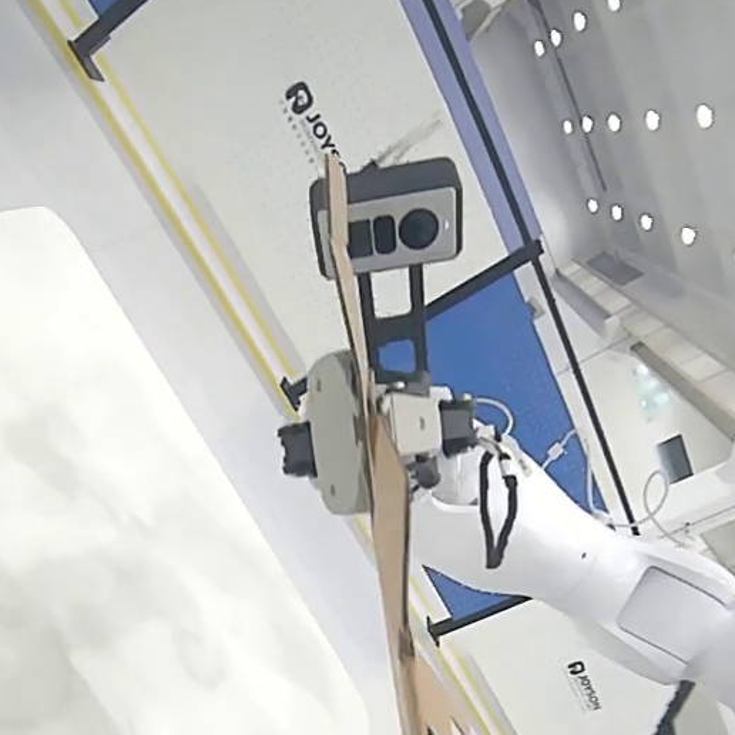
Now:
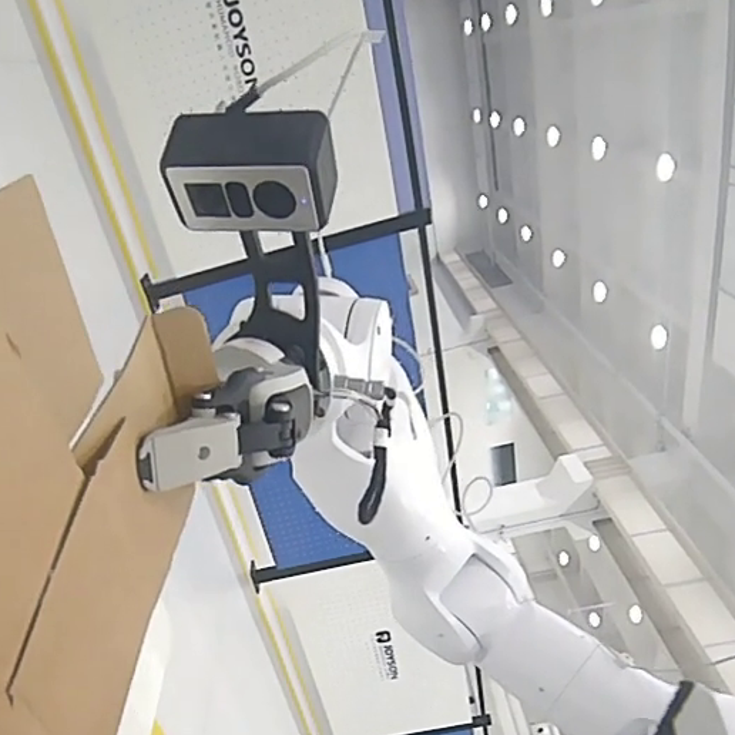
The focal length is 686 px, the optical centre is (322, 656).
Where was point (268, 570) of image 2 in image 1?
[444, 622]
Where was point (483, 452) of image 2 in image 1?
[648, 451]
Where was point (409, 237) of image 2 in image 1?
[522, 269]
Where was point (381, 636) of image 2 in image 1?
[573, 667]
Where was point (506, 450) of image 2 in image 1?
[674, 444]
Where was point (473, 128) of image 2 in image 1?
[567, 140]
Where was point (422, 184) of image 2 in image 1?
[525, 213]
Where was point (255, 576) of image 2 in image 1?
[433, 630]
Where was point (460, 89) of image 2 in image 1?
[545, 107]
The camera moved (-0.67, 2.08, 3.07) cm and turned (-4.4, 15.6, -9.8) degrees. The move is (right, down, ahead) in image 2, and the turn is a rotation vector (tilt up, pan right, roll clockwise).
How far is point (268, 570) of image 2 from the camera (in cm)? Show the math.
Same point in image 1: (444, 622)
Lens distortion: small
With the camera's turn undone = (444, 622) rotated by (4.4, -15.6, 9.8) degrees = (265, 575)
Disparity in y = 575 - 570 = 5 px, too small to triangulate
Depth ≈ 377.3 cm
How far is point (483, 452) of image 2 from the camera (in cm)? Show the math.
Same point in image 1: (648, 451)
Lens distortion: small
With the camera's turn undone = (648, 451) rotated by (4.4, -15.6, 9.8) degrees = (477, 454)
Disparity in x = 477 - 483 = -6 px, too small to triangulate
Depth ≈ 609.8 cm
